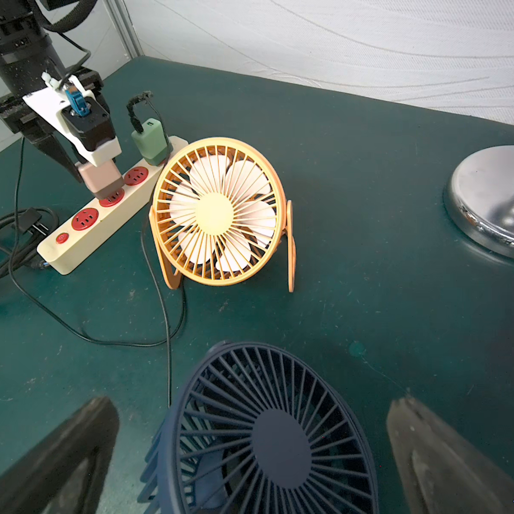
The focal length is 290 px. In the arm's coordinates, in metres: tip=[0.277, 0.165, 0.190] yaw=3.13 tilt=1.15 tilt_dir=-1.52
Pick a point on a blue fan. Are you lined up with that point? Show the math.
Blue fan: at (258, 443)
Spot straight below the gripper: (266, 450)
Gap right in the picture ≈ -0.004 m
Gap up in the picture ≈ 0.003 m
Picture right, in the arm's axes = (cos(yaw), sin(yaw)) = (cos(3.13), sin(3.13)) = (-1.000, 0.012)
Picture up, in the arm's axes = (-sin(yaw), cos(yaw)) = (-0.012, -1.000)
Move = gap right × picture right + gap up × picture up = -0.004 × (-1.000, 0.012) + 0.003 × (-0.012, -1.000) = (0.004, -0.003) m
New position = tip + move = (0.277, 0.165) + (0.004, -0.003) = (0.281, 0.162) m
Length of the move = √(0.004² + (-0.003)²) = 0.005 m
Lined up (within 0.02 m)? 0.005 < 0.02, so yes
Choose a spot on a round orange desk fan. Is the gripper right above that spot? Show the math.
Round orange desk fan: at (222, 209)
Spot straight below the gripper: (266, 450)
Gap right in the picture ≈ -0.037 m
Gap up in the picture ≈ 0.189 m
Picture right, in the arm's axes = (cos(yaw), sin(yaw)) = (cos(3.13), sin(3.13)) = (-1.000, 0.012)
Picture up, in the arm's axes = (-sin(yaw), cos(yaw)) = (-0.012, -1.000)
Move = gap right × picture right + gap up × picture up = -0.037 × (-1.000, 0.012) + 0.189 × (-0.012, -1.000) = (0.035, -0.189) m
New position = tip + move = (0.277, 0.165) + (0.035, -0.189) = (0.312, -0.024) m
Length of the move = √(0.035² + (-0.189)²) = 0.192 m
Lined up (within 0.02 m)? 0.192 ≥ 0.02, so no
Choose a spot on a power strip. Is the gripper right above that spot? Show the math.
Power strip: at (82, 234)
Spot straight below the gripper: (266, 450)
Gap right in the picture ≈ -0.241 m
Gap up in the picture ≈ 0.232 m
Picture right, in the arm's axes = (cos(yaw), sin(yaw)) = (cos(3.13), sin(3.13)) = (-1.000, 0.012)
Picture up, in the arm's axes = (-sin(yaw), cos(yaw)) = (-0.012, -1.000)
Move = gap right × picture right + gap up × picture up = -0.241 × (-1.000, 0.012) + 0.232 × (-0.012, -1.000) = (0.238, -0.235) m
New position = tip + move = (0.277, 0.165) + (0.238, -0.235) = (0.515, -0.070) m
Length of the move = √(0.238² + (-0.235)²) = 0.334 m
Lined up (within 0.02 m)? 0.334 ≥ 0.02, so no
